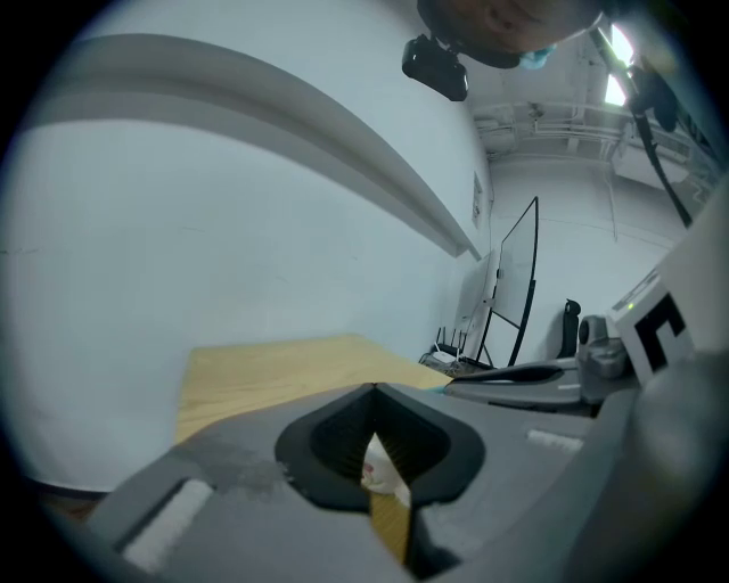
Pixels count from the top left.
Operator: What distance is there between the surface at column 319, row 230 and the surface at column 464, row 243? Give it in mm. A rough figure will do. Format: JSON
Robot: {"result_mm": 1420}
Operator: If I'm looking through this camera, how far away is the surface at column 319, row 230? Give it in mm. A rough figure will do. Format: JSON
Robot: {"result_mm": 563}
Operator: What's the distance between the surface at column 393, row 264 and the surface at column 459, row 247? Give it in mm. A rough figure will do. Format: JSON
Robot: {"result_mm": 1048}
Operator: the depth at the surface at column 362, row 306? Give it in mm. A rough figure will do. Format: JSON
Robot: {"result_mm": 778}
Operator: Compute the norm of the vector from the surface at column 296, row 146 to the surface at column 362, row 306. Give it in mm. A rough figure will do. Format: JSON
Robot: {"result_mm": 673}
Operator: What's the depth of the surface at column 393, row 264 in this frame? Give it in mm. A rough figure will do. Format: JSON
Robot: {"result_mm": 882}
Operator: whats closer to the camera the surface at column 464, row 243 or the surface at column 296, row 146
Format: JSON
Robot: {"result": "surface at column 296, row 146"}
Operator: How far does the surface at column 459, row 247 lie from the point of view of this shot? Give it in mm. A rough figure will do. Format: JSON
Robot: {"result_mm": 1529}
